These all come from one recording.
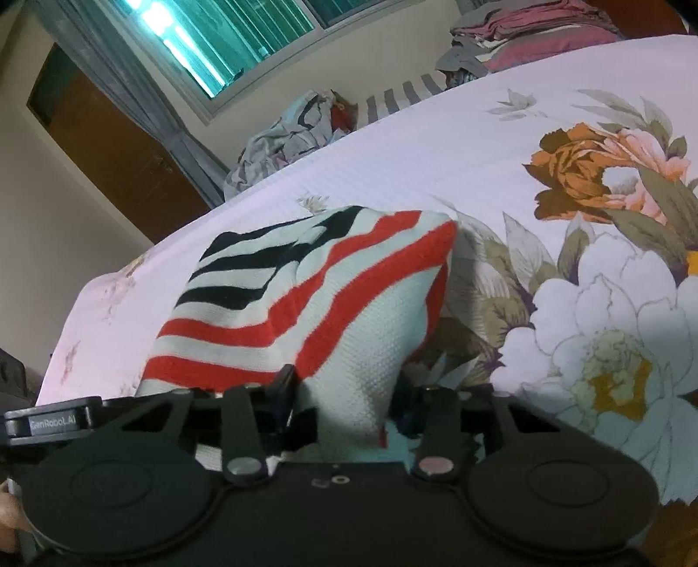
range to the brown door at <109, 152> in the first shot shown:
1693 millimeters
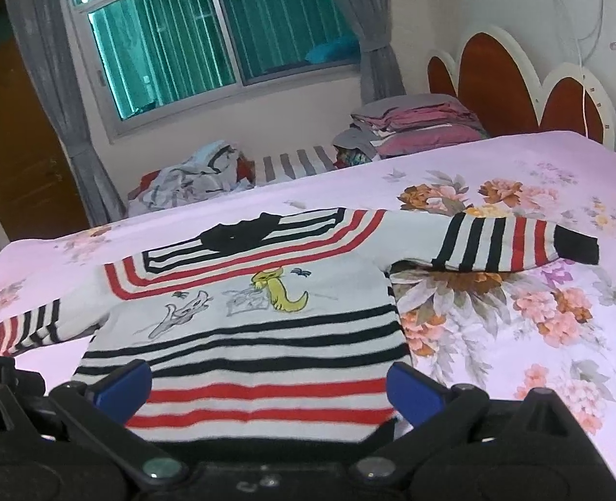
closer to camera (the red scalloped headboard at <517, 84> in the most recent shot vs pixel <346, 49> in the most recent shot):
the red scalloped headboard at <517, 84> in the most recent shot
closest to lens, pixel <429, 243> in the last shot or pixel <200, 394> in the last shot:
pixel <200, 394> in the last shot
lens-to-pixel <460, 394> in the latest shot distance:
83 millimeters
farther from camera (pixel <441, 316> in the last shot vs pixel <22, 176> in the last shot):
pixel <22, 176> in the last shot
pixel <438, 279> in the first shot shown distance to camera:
126 millimeters
